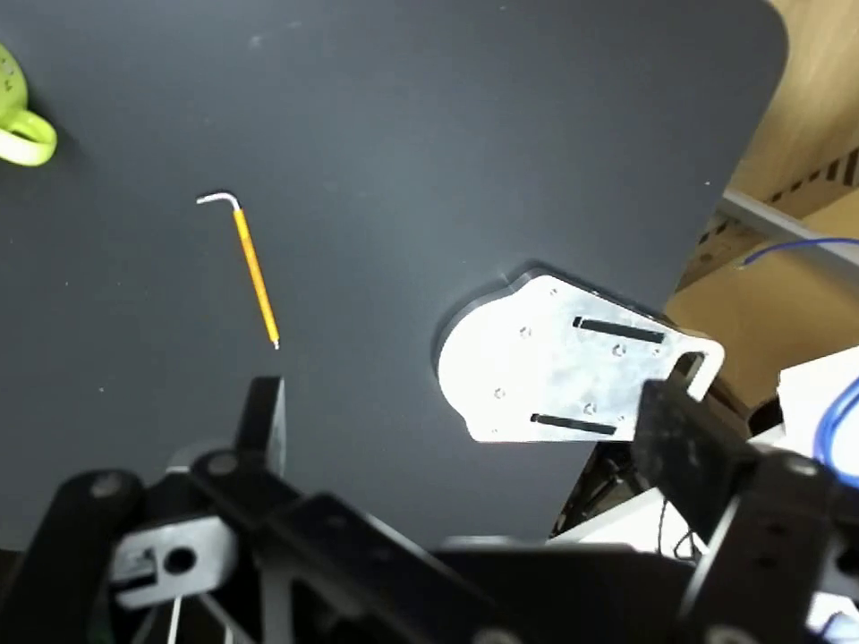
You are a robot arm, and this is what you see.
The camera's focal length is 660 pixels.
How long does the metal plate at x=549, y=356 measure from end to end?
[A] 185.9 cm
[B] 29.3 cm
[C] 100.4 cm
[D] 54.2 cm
[B] 29.3 cm
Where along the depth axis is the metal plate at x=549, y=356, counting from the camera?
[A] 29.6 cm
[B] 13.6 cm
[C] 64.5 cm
[C] 64.5 cm
